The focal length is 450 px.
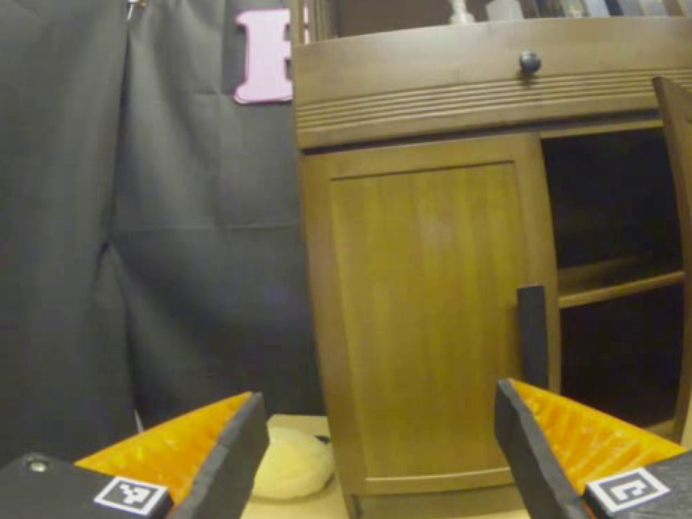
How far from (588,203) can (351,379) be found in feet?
1.731

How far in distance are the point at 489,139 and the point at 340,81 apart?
18.1 cm

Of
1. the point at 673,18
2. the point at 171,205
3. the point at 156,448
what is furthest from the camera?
the point at 171,205

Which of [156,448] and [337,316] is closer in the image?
[156,448]

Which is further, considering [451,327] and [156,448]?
[451,327]

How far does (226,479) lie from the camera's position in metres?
0.123

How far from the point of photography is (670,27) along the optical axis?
0.361 metres

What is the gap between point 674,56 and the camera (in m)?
0.365

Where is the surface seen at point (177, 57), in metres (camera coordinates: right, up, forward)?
(-0.438, 0.551, 0.954)

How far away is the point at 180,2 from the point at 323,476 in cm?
127.6

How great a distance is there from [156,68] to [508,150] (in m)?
0.933

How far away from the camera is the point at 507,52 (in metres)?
0.420

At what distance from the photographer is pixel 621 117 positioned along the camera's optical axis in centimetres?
39.9

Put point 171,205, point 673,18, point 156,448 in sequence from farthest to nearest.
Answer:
point 171,205, point 673,18, point 156,448

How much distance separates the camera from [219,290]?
39.85 inches

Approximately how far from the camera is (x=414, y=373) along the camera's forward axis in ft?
1.577

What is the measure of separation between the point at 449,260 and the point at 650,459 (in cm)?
37.0

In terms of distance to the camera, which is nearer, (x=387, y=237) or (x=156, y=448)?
(x=156, y=448)

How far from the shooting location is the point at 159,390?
1055 mm

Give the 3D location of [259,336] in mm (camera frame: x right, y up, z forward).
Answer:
(-202, -209, 1027)

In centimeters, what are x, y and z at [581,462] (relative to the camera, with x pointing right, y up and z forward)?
(6.5, -7.2, 10.5)

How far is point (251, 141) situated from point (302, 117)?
544 mm

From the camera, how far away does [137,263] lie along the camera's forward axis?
3.301 ft
